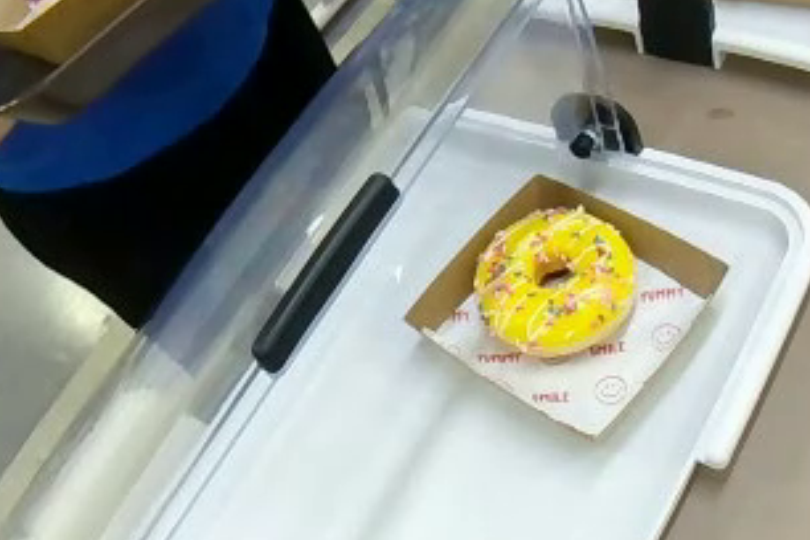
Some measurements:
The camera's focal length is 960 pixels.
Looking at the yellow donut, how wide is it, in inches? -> 4 inches
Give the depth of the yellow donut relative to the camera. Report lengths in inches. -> 22 inches
